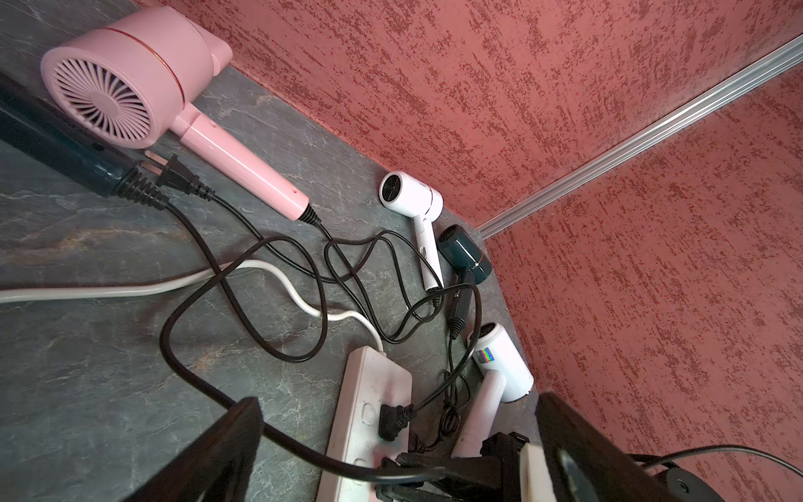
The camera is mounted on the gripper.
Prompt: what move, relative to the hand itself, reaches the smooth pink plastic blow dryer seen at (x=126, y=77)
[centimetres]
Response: left: 18.8; up: 10.0; forward: 16.2

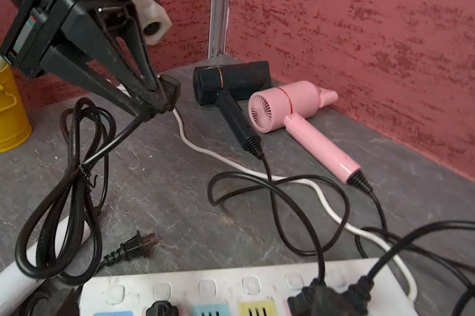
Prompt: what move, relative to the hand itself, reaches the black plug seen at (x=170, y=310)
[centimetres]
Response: left: 2.1; down: 13.0; forward: 9.1

